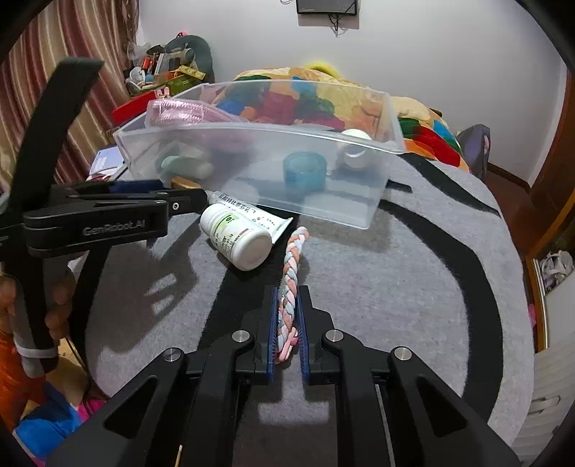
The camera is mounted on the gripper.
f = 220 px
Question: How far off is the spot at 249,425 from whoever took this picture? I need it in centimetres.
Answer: 8.2 cm

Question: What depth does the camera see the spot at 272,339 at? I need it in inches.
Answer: 3.1 in

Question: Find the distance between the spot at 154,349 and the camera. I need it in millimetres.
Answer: 109 mm

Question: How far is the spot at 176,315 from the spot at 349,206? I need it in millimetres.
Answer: 137 mm

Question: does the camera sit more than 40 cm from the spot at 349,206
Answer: Nope

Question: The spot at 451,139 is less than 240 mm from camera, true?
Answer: Nope

